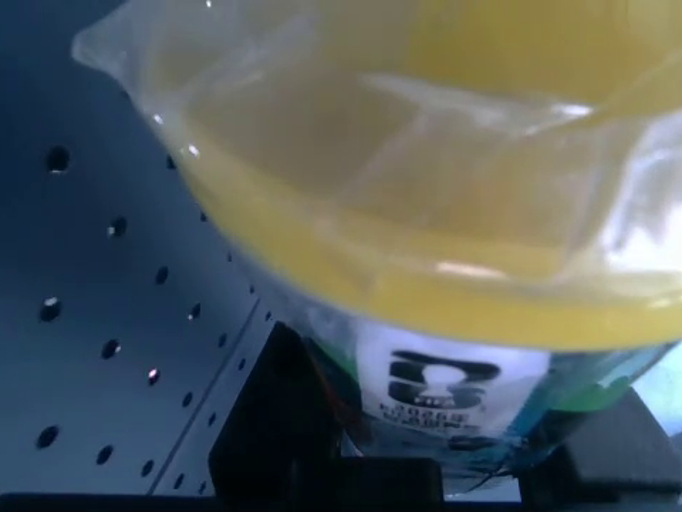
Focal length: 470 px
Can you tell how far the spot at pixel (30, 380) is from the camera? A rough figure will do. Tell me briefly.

The depth is 11cm.

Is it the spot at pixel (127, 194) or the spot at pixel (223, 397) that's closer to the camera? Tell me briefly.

That's the spot at pixel (127, 194).

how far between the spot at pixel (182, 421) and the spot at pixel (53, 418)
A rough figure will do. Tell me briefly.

~6cm

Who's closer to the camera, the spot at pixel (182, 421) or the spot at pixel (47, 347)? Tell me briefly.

That's the spot at pixel (47, 347).

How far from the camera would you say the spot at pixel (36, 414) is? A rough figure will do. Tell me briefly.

Roughly 11cm from the viewpoint.

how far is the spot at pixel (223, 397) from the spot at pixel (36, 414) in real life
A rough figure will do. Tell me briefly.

My estimate is 9cm.

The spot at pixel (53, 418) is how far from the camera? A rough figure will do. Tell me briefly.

It's roughly 12cm from the lens.

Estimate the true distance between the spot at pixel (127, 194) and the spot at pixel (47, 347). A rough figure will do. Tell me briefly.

Looks like 4cm.

